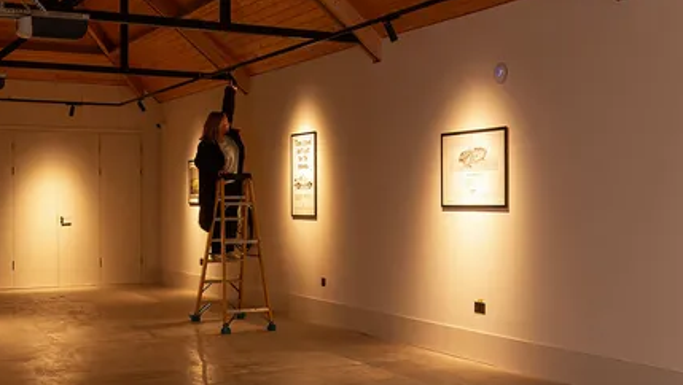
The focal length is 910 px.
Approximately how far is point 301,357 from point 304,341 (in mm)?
892

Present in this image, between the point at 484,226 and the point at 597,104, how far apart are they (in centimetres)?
160

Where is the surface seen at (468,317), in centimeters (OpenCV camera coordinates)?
(109, 107, 771)

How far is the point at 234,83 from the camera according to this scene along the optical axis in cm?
1170

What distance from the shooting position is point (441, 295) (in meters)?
8.08

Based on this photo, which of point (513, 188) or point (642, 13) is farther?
point (513, 188)

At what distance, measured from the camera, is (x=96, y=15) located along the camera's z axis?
24.7ft

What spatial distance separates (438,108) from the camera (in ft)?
26.6

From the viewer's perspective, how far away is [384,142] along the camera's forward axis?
8918 mm

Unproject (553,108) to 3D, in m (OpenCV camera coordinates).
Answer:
(1.59, -0.63, 6.78)

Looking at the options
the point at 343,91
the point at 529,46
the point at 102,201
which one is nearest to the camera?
the point at 529,46

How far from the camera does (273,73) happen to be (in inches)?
440

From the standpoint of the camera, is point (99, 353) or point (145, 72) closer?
point (99, 353)

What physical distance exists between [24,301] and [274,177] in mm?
4107

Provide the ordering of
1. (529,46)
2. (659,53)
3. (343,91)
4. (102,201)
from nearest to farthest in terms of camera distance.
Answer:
1. (659,53)
2. (529,46)
3. (343,91)
4. (102,201)

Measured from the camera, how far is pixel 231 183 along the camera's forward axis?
1035 cm

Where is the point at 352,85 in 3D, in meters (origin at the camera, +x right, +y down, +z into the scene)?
(0.12, -1.12, 9.47)

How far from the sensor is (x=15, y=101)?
46.0 feet

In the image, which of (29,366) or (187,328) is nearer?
(29,366)

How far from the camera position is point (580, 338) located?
650 centimetres

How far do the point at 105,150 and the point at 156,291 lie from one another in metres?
2.68

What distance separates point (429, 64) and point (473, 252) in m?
1.79

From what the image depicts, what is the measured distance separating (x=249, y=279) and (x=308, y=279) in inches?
58.6
